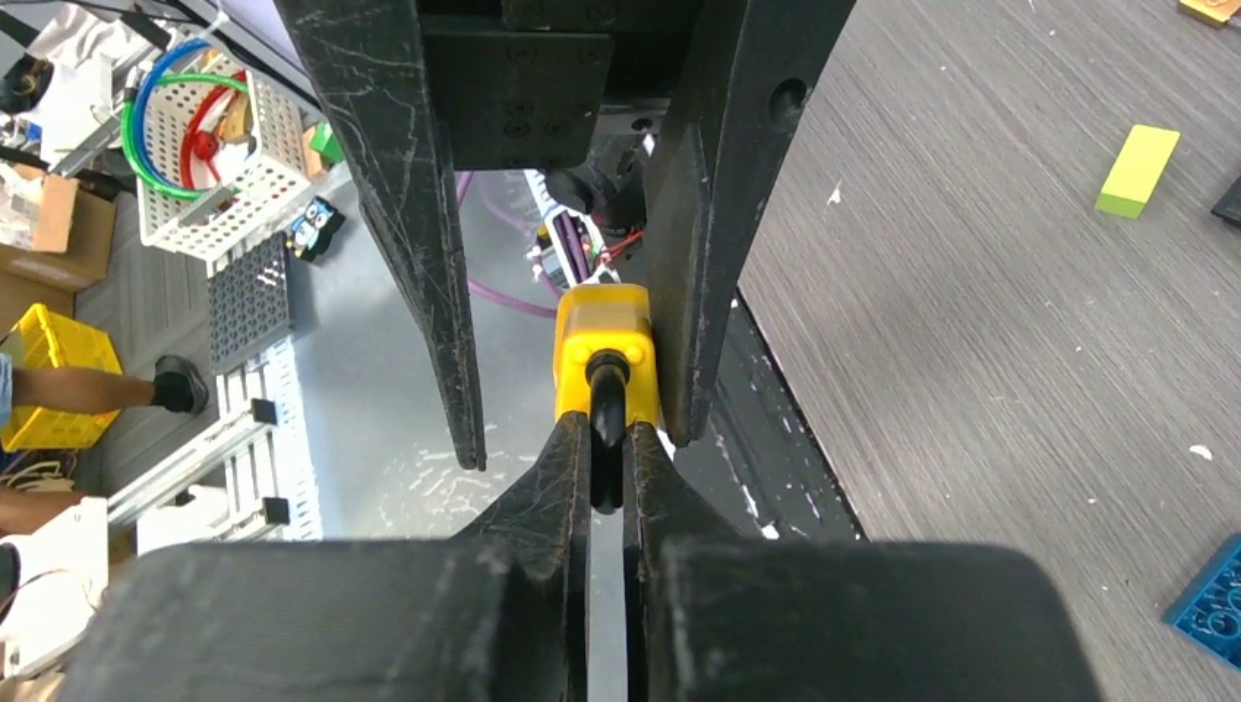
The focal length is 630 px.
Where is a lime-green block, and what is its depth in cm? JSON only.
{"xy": [1143, 157], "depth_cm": 39.1}
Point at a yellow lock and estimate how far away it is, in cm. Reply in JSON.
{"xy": [605, 310], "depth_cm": 15.8}
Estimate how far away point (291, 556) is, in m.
0.033
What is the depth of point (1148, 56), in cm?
42.7
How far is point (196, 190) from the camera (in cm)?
78.7
